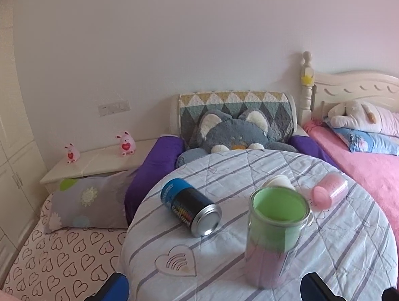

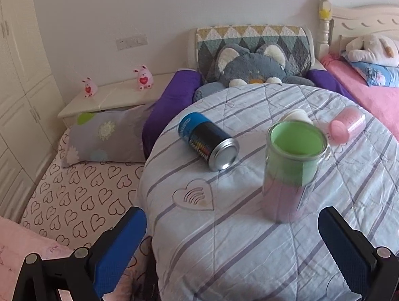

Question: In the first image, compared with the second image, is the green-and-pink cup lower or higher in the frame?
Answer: lower

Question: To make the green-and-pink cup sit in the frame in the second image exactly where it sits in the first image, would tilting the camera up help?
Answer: yes

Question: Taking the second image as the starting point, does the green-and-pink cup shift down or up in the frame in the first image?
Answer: down

